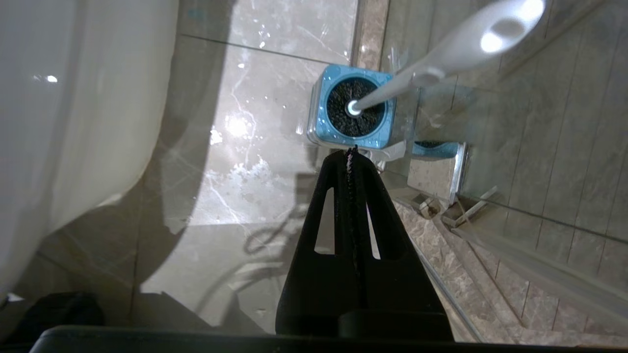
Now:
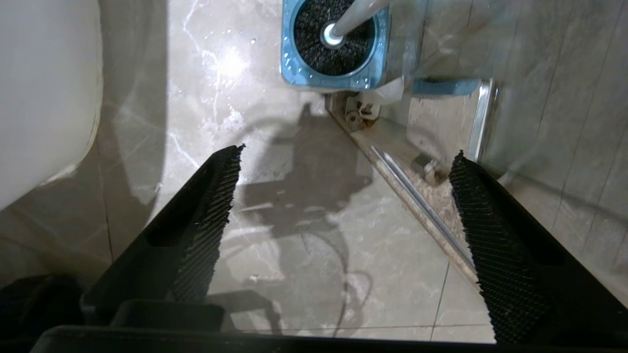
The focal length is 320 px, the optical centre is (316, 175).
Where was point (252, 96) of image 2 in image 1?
[278, 149]
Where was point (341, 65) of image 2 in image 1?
[358, 130]
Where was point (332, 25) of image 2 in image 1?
[355, 102]
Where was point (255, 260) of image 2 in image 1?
[263, 294]
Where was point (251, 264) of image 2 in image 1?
[260, 297]
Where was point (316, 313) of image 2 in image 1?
hidden
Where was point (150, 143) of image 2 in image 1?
[188, 181]
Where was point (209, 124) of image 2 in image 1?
[240, 169]
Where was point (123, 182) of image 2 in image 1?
[159, 212]
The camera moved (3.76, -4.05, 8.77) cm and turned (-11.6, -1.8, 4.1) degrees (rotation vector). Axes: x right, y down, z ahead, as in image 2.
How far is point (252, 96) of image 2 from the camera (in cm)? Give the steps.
Same point in image 1: (278, 149)
Lens distortion: small
With the camera's turn undone = (278, 149) rotated by (11.6, 1.8, -4.1) degrees = (283, 85)
Parallax in x = 283 - 252 = 31 px
Pixels from centre = 283 - 316 = -33 px
Depth = (focal length * move right - pixels from centre * move ahead) / parallax = (320 * 3.76 - (-33) * 8.77) / 31 = (1203.2 - (-289.41)) / 31 = 1492.61 / 31 = 48.1 cm
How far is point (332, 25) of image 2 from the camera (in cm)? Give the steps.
Same point in image 1: (355, 102)
Lens distortion: small
With the camera's turn undone = (355, 102) rotated by (11.6, 1.8, -4.1) degrees = (360, 26)
Parallax in x = 360 - 332 = 28 px
Pixels from centre = 360 - 316 = 44 px
Depth = (focal length * move right - pixels from centre * move ahead) / parallax = (320 * 3.76 - 44 * 8.77) / 28 = (1203.2 - 385.88) / 28 = 817.32 / 28 = 29.2 cm
